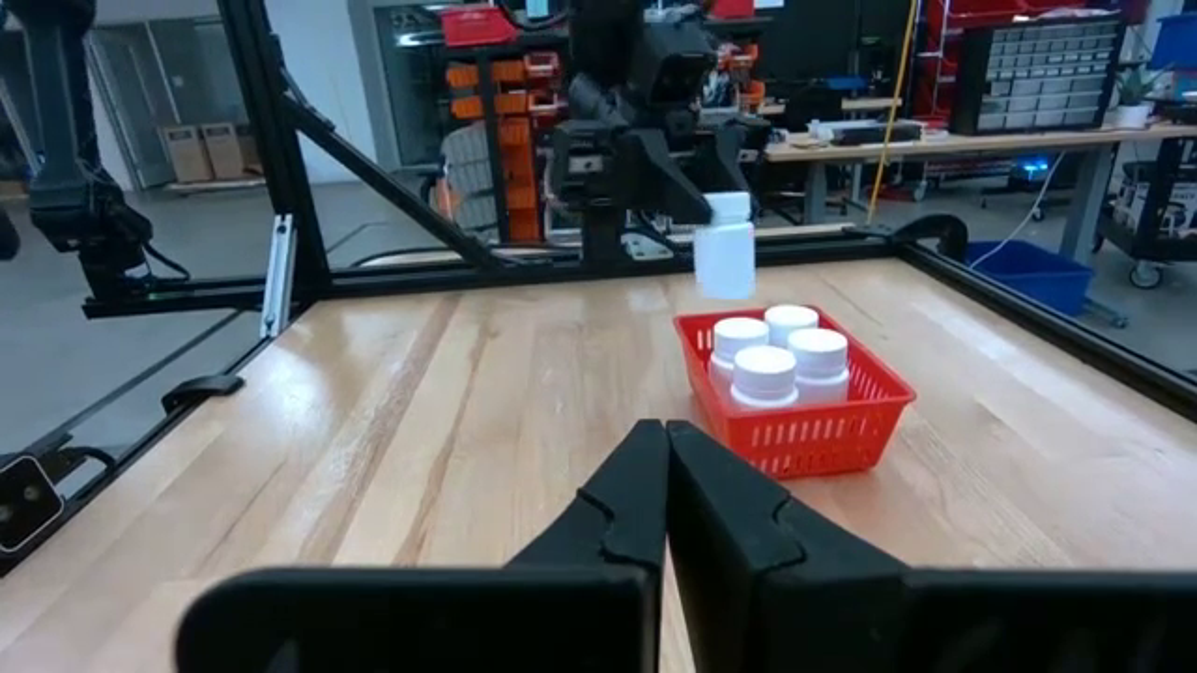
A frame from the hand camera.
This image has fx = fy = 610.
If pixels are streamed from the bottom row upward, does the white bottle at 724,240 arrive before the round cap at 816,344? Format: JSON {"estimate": "no"}
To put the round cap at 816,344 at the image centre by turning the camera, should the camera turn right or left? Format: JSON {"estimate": "right"}
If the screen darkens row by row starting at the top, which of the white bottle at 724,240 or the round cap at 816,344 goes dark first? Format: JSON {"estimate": "the white bottle"}
